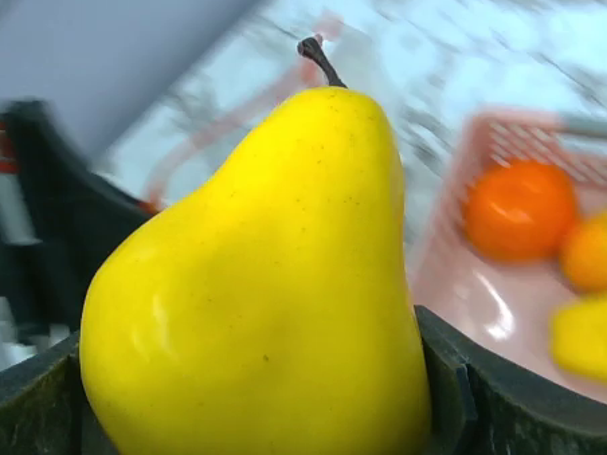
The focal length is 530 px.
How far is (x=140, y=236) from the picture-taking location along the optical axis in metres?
0.10

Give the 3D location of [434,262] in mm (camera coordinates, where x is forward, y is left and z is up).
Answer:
(433, -107, -29)

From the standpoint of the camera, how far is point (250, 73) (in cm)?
61.7

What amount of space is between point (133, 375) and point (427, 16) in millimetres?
550

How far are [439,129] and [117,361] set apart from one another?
460mm

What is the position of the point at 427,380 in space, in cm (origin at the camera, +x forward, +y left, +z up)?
(11.0, -2.6, -3.2)

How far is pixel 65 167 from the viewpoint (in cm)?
21.2

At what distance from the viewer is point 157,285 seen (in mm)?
87

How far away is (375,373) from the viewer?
9.3 centimetres

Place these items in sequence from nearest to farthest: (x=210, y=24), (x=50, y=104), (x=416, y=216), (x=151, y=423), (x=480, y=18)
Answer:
(x=151, y=423) < (x=416, y=216) < (x=480, y=18) < (x=50, y=104) < (x=210, y=24)

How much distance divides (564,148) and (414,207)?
133 millimetres

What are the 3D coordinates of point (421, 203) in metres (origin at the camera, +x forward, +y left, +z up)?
(0.482, -0.106, 0.022)

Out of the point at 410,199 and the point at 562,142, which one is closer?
the point at 562,142

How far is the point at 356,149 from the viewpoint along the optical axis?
110 mm

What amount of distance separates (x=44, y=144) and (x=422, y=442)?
0.18 meters

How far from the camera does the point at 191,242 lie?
0.09 metres

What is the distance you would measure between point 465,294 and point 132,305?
38.9 cm

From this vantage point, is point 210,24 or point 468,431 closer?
point 468,431

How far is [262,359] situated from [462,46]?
20.03 inches

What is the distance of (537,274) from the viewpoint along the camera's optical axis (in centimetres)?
42.2

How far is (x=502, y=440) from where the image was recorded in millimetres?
76

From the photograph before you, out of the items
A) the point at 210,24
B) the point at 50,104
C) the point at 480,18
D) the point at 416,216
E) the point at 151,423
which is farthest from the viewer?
the point at 210,24

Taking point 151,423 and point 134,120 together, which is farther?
point 134,120
